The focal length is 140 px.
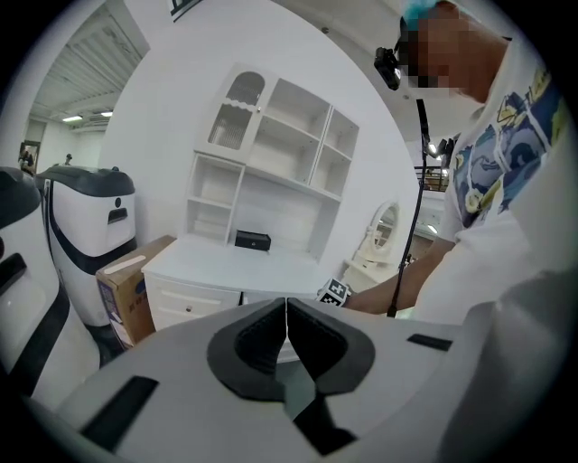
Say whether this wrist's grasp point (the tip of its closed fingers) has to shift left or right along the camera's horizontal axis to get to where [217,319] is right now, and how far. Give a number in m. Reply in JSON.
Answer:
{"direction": "left", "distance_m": 0.050}

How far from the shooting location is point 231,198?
0.911m

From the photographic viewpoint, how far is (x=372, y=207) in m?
1.342

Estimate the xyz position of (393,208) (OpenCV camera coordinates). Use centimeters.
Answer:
(132.6, -28.6, 145.1)

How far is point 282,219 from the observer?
41.49 inches

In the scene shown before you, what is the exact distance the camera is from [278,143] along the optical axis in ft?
2.942

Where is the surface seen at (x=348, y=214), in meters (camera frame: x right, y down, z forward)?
(0.585, -0.159, 1.248)

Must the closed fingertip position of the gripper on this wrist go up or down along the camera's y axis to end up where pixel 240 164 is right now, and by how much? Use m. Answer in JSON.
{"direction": "up", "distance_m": 0.415}

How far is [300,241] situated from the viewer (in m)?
1.152

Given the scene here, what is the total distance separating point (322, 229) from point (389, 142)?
1396 millimetres

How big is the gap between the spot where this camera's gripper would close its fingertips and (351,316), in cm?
5.0

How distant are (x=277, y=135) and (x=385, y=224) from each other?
1555 mm

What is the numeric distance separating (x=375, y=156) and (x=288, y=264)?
1.397 m

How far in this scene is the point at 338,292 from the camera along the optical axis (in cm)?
34.5

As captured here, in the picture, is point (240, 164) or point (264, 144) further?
point (264, 144)

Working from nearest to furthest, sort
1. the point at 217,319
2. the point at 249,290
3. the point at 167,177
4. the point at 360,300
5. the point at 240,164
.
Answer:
the point at 217,319, the point at 360,300, the point at 249,290, the point at 240,164, the point at 167,177

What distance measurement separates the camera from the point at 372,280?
1.093 metres

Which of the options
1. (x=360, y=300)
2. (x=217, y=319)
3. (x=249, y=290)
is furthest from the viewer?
(x=249, y=290)

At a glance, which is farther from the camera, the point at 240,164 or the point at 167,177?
the point at 167,177

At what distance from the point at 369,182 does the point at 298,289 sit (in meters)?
1.289

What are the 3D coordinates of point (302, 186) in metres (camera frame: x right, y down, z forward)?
(0.092, -0.282, 0.837)

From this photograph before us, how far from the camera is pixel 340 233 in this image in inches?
50.17

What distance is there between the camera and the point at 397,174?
1.372 meters

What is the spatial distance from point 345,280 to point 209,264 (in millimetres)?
1316

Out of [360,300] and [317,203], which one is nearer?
[360,300]

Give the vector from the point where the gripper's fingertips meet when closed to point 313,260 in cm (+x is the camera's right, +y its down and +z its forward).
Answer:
(19.4, 17.5, 91.5)

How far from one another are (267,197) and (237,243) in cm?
39.7
